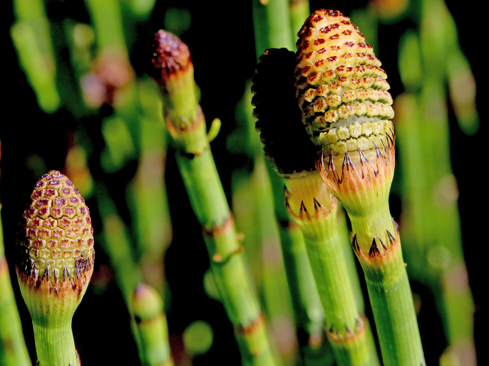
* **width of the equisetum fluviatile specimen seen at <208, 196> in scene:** 0.5 centimetres
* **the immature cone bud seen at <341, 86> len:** 1.7 centimetres
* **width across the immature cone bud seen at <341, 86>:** 1.1 centimetres
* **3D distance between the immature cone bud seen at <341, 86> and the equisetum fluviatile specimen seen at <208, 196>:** 3.1 centimetres
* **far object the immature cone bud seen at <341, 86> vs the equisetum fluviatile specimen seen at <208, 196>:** The equisetum fluviatile specimen
